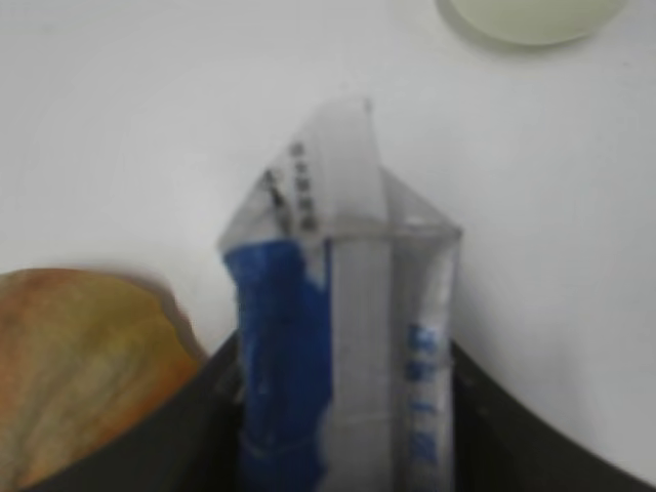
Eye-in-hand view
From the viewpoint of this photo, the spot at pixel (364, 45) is eighteen centimetres away.
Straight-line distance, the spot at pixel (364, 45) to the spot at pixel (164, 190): nine centimetres.
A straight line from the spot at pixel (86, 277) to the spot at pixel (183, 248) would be four centimetres long.
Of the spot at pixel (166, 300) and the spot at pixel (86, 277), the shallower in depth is the spot at pixel (86, 277).
